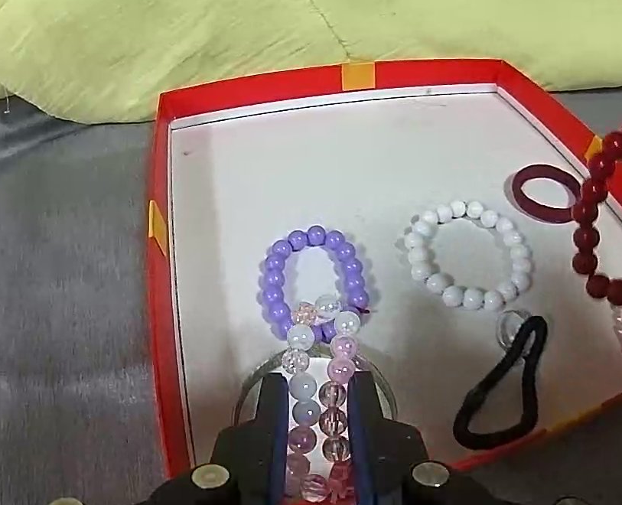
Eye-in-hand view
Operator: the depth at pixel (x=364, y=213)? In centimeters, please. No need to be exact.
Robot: Approx. 24 centimeters
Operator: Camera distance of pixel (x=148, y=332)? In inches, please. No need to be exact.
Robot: Approx. 8 inches
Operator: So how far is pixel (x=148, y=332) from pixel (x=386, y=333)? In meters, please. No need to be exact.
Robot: Approx. 0.11 meters
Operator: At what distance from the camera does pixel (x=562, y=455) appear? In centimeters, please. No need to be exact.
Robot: Approx. 15 centimeters
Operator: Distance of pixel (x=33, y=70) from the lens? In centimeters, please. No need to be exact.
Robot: Approx. 27 centimeters
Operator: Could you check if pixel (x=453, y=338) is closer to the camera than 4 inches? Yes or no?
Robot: No
